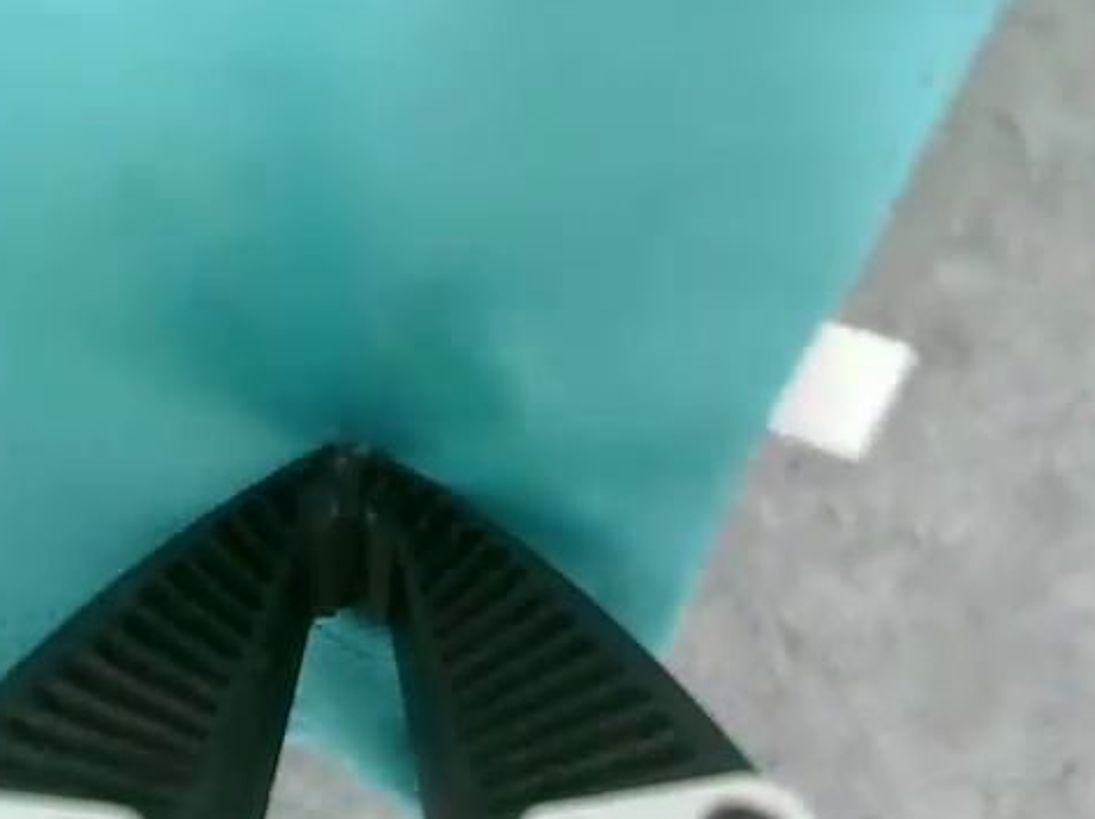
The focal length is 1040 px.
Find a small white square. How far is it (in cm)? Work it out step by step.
Location: (843, 387)
Opposite edges: (811, 447), (873, 333)
Span in pixels = √((873 - 811)² + (447 - 333)²) = 130 px
Real span ≈ 2.0 cm
Depth = focal length · real span / span in pixels = 1040 · 2.0 / 130 = 16.0 cm
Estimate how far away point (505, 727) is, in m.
0.088
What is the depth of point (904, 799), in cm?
18.7
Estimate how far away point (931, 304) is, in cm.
16.3
